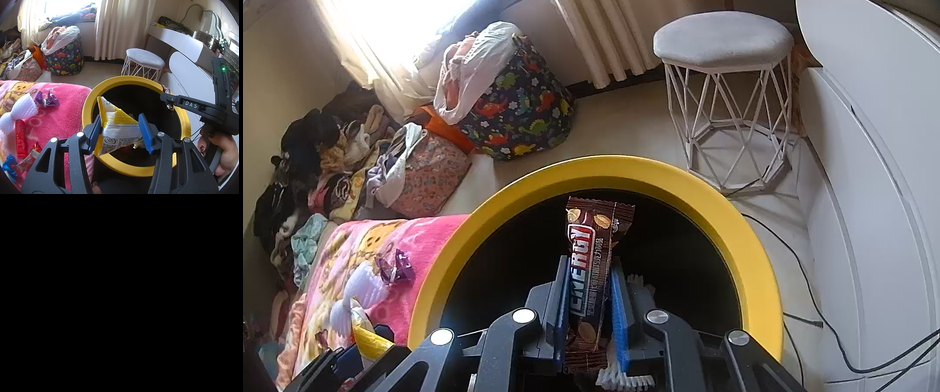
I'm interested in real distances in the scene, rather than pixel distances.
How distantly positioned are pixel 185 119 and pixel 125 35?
3.875 ft

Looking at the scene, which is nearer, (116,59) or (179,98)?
(179,98)

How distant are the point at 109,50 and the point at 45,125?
3.837 ft

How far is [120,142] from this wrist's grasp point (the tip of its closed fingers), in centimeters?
3.9

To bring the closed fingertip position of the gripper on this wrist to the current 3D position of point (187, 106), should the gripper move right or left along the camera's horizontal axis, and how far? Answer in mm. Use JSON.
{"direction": "right", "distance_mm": 98}

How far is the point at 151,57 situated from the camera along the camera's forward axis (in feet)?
2.323

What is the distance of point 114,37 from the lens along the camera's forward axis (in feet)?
3.320

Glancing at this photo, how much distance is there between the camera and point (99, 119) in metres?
0.099

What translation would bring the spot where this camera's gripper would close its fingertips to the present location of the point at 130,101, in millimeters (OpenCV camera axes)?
(37, -13, 179)

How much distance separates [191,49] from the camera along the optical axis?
38.5 cm

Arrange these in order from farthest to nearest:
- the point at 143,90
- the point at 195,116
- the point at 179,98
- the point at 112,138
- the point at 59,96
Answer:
the point at 195,116
the point at 143,90
the point at 59,96
the point at 179,98
the point at 112,138

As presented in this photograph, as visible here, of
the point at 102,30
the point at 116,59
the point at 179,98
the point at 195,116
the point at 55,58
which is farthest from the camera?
the point at 116,59

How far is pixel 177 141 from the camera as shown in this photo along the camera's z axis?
0.067 m

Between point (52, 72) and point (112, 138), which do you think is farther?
point (52, 72)

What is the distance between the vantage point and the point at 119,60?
1329 millimetres

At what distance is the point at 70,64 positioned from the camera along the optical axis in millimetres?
930

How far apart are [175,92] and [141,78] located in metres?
0.431

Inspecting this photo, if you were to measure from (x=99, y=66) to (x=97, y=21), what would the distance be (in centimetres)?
66.0

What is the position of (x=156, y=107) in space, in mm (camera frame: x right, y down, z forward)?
(128, 43, 297)

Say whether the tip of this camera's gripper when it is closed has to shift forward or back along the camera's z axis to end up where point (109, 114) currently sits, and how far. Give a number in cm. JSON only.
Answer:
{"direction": "back", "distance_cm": 3.0}

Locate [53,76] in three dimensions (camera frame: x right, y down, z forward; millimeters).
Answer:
(-902, -252, 1000)

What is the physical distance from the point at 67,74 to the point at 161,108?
3.661 ft

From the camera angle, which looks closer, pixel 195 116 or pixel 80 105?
pixel 80 105

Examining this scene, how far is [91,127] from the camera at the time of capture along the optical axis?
0.279ft

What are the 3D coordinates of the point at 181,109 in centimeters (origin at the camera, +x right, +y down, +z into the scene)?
(18.3, 4.3, 22.3)

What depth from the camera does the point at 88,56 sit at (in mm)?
1244

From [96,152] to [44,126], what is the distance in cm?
15.2
